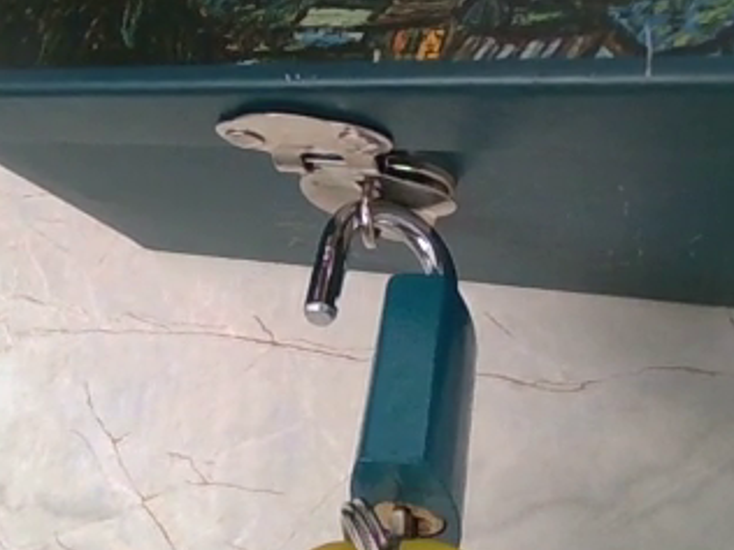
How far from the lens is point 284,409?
17.2 cm

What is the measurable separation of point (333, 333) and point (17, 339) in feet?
0.263

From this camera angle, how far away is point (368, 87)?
96 millimetres

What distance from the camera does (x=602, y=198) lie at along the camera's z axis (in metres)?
0.112

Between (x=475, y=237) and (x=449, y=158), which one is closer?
(x=449, y=158)

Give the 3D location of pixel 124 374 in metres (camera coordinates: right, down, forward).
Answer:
(-0.050, 0.021, 0.190)

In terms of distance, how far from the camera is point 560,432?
149 millimetres

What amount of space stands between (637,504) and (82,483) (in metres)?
0.109

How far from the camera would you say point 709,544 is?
0.134 metres

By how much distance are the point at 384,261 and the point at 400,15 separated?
7.4cm

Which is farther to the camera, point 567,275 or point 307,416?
point 307,416

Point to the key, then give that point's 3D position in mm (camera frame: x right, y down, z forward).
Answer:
[382, 539], at (1, 26, 89)

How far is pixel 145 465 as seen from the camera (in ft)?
0.593

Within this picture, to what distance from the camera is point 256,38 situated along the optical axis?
0.338 ft

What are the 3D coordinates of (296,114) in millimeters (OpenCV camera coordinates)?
(-8, -18, 105)

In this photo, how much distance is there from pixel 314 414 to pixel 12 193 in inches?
4.14

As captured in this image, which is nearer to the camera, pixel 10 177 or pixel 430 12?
pixel 430 12

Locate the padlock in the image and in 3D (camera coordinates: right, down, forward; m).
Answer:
(414,391), at (0.005, 0.012, 0.095)

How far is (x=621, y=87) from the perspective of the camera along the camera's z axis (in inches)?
3.34
